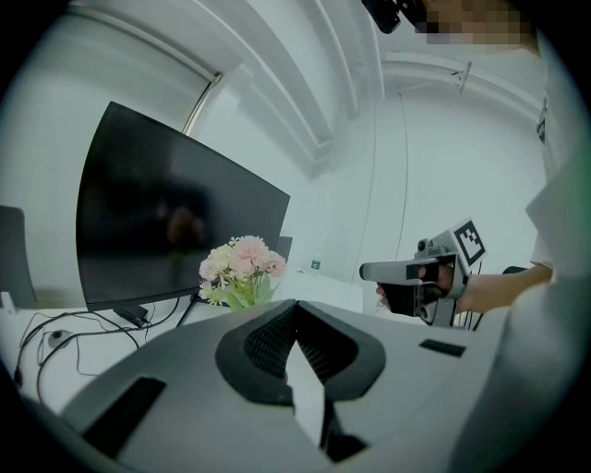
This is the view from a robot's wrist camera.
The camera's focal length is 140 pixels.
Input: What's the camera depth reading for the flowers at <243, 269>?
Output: 21.2 cm.
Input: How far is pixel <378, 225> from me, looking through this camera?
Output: 101.8 cm.
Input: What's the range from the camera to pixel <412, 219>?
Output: 90.1 cm.
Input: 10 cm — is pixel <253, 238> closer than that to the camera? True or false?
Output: False.
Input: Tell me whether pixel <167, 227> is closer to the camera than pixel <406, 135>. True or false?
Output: True.
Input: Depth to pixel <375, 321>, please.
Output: 6.2 cm.
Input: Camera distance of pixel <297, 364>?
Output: 27.3 cm.
